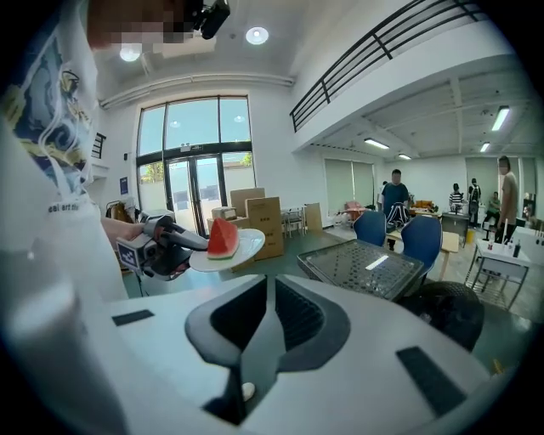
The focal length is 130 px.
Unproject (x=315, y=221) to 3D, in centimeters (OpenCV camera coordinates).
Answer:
(152.0, 29.4, 417.5)

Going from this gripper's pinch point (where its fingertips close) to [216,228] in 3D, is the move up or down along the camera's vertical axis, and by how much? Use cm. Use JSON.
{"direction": "up", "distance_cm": 2.4}

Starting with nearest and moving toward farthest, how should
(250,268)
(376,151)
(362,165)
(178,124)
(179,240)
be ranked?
(179,240) < (250,268) < (178,124) < (376,151) < (362,165)

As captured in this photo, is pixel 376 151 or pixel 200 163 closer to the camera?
pixel 200 163

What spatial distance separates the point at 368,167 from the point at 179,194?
782.3cm

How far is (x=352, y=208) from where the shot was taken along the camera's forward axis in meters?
4.411

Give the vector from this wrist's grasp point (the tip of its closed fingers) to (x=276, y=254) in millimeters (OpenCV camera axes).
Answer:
(119, 728, 2212)

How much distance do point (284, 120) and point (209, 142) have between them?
2.463 metres

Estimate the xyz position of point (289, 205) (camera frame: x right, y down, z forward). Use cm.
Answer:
(59.2, -23.6, 401.0)

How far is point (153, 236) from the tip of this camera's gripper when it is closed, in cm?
24.5

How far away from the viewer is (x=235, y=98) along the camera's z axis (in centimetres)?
336.9

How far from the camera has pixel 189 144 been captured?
315.8 cm

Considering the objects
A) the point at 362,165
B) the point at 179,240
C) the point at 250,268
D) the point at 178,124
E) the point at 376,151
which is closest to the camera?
the point at 179,240

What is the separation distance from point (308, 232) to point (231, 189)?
8.751 feet

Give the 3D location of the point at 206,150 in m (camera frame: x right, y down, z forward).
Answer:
(-1.894, -1.817, 3.324)

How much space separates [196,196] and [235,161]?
1581 millimetres

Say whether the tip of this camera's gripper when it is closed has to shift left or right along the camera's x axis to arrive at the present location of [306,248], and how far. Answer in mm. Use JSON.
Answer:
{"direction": "right", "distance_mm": 772}

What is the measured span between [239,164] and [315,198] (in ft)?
9.067

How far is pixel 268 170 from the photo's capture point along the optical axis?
3732 mm

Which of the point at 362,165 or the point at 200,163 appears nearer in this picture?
the point at 200,163

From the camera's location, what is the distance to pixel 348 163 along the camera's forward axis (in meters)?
4.720

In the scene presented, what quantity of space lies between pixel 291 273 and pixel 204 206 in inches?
121.00

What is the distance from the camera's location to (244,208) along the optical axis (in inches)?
106.74

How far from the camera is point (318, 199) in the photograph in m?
4.324

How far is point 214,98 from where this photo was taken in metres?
3.141

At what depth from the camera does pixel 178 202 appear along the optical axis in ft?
10.814
